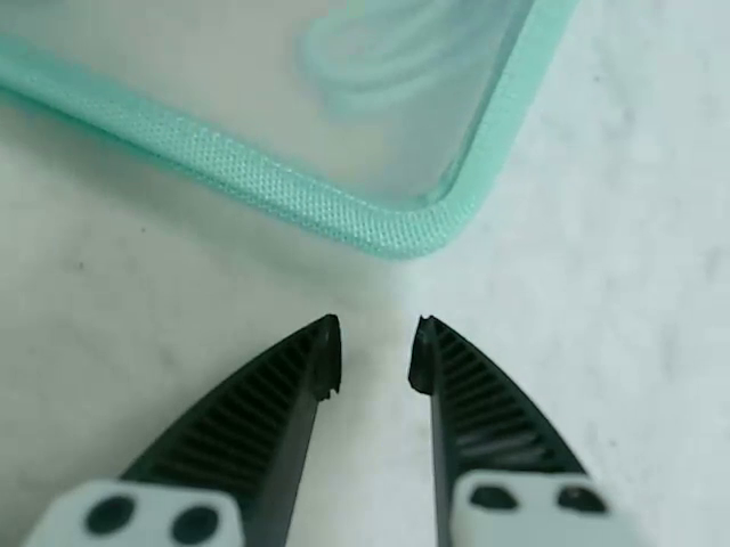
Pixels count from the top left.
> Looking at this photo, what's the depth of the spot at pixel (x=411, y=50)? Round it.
approximately 18 cm
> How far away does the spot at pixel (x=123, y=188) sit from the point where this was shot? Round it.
approximately 16 cm
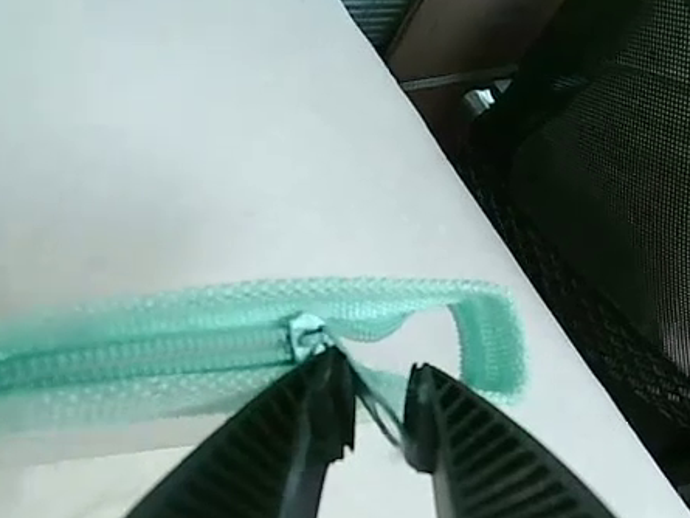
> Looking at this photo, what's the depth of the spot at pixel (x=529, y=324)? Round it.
approximately 37 cm
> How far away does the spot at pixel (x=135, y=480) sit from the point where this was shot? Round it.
approximately 26 cm
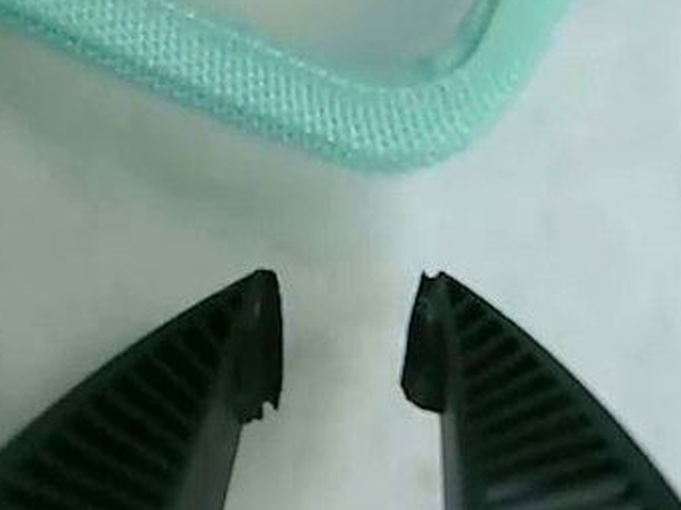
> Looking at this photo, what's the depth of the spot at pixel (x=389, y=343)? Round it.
approximately 17 cm
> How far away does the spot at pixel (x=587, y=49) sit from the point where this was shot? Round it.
approximately 18 cm
